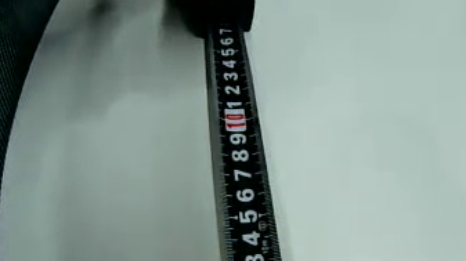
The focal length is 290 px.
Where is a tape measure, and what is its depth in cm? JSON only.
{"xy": [250, 246], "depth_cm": 11.7}
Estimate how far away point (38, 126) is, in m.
0.163
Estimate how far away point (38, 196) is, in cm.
14.5
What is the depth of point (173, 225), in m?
0.140
